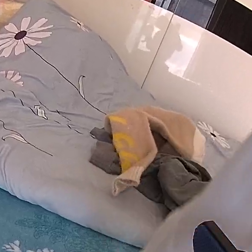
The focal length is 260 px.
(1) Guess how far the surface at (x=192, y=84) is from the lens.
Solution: The surface at (x=192, y=84) lies at roughly 1742 mm from the camera.
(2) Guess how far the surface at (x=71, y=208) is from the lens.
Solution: The surface at (x=71, y=208) lies at roughly 484 mm from the camera.
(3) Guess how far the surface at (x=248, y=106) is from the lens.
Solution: The surface at (x=248, y=106) lies at roughly 1763 mm from the camera.
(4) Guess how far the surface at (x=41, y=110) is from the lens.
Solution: The surface at (x=41, y=110) lies at roughly 752 mm from the camera.
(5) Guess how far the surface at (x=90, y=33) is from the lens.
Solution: The surface at (x=90, y=33) lies at roughly 1146 mm from the camera.
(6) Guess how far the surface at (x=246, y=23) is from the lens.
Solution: The surface at (x=246, y=23) lies at roughly 1585 mm from the camera.
